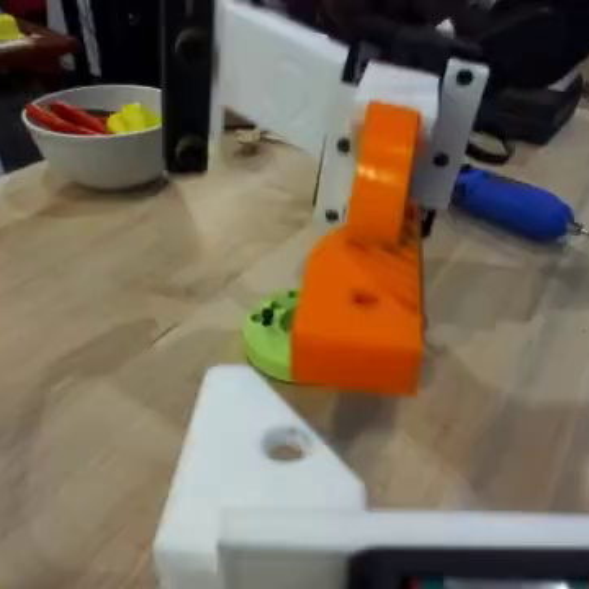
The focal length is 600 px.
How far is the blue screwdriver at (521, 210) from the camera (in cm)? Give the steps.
True size ≈ 4.7 cm
Edge pixels: (514, 233), (530, 185)
Size in pixels = √((530 - 514)² + (233 - 185)²) = 51 px
Depth = focal length × true size / size in pixels = 600 × 4.7 / 51 = 55.3 cm
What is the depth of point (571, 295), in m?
0.505
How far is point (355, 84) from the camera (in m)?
0.275
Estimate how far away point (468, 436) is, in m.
0.374
